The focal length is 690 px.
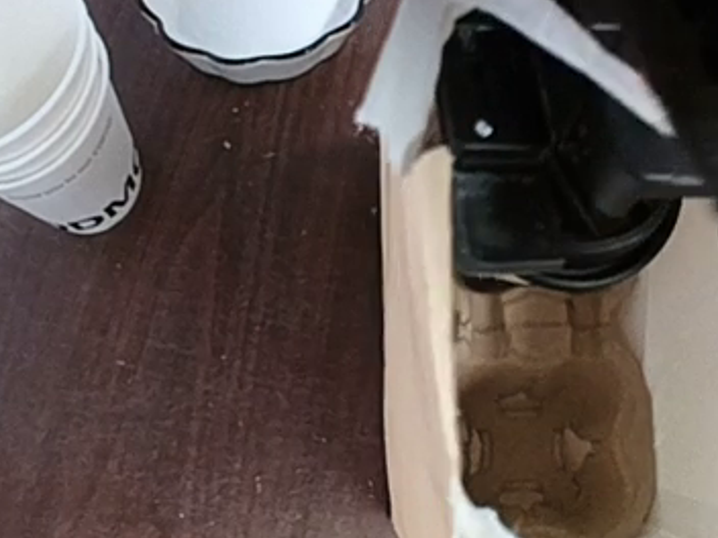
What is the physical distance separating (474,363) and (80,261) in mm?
216

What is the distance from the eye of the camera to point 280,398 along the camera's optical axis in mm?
345

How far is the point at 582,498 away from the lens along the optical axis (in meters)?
0.306

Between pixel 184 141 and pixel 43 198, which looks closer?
pixel 43 198

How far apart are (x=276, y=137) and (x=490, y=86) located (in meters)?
0.268

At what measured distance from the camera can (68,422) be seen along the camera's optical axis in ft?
1.105

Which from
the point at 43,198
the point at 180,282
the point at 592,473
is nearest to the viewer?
the point at 43,198

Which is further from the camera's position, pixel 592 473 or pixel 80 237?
pixel 80 237

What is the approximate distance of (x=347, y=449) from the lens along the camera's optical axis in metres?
0.340

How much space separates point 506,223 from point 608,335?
0.704 feet

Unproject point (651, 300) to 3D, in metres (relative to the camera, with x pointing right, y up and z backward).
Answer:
(0.135, -0.016, -0.297)

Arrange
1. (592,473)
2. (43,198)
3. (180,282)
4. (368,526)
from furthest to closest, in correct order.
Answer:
(180,282)
(368,526)
(592,473)
(43,198)

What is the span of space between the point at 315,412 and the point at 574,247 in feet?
0.798

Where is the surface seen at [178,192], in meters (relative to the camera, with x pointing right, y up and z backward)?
(-0.100, 0.041, -0.369)

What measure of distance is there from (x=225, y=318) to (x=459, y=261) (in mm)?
251

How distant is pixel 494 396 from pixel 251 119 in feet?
0.661

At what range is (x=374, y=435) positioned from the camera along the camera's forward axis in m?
0.342

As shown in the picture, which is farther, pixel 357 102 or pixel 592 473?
pixel 357 102

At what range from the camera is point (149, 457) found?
1.099ft

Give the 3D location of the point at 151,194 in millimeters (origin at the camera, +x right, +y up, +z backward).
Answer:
(-115, 40, -368)

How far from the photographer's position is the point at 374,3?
40.2 centimetres

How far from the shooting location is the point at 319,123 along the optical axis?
0.381 meters

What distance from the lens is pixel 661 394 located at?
289 millimetres
